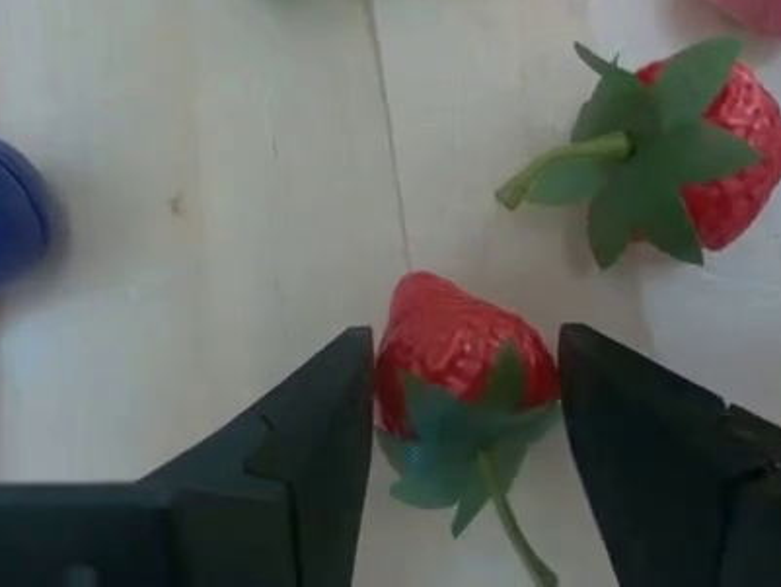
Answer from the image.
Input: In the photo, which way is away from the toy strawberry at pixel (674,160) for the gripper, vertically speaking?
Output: down
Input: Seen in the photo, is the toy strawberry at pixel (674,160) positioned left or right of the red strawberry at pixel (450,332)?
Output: right
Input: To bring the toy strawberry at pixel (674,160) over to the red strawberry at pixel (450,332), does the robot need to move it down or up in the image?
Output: down
